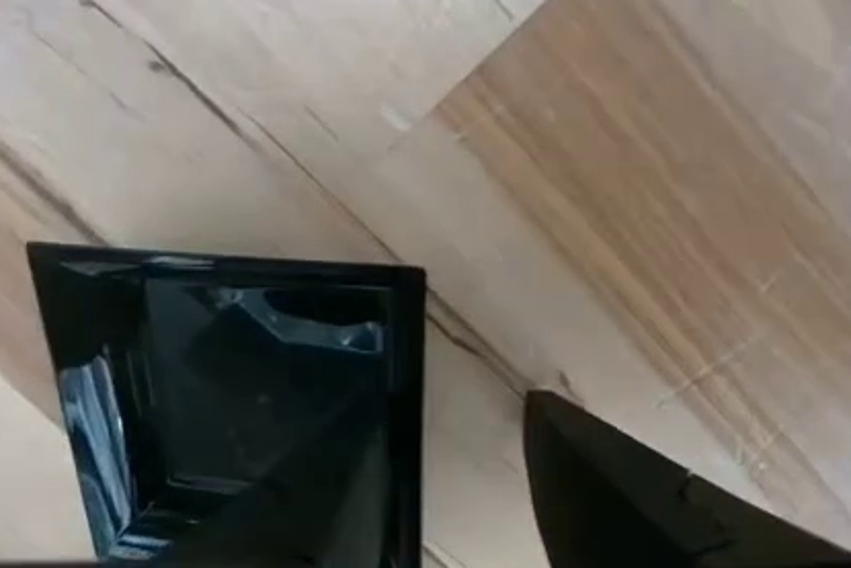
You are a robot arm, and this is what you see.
Would lining up on the square glossy black dish at <224, 404> mean heading right?

No

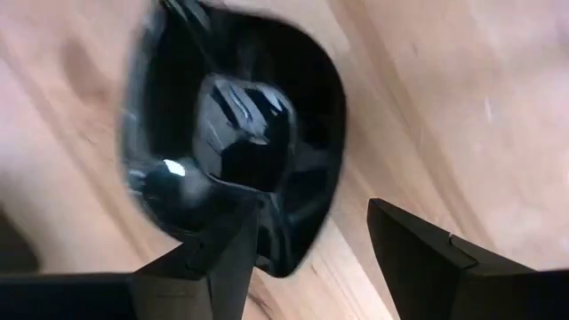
Would lining up on the round dish at <236, 143> mean heading right?

No

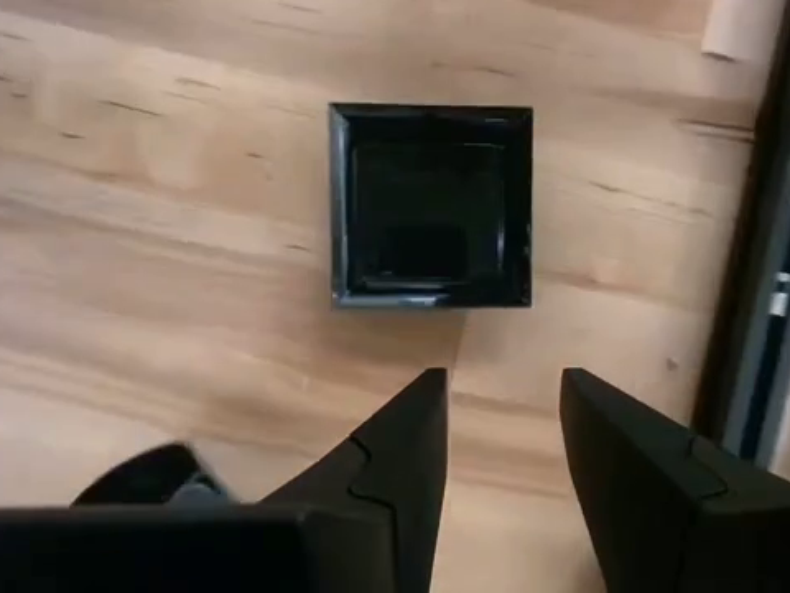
Would lining up on the small square black plate at <430, 208> mean heading right?

No

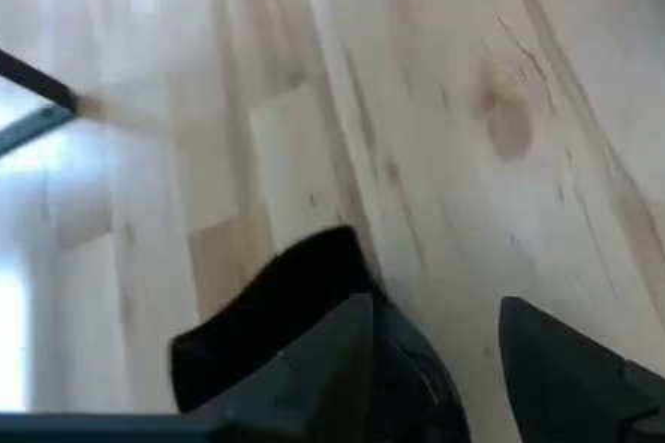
Would lining up on the black mini plate at <274, 306> mean heading right?

No

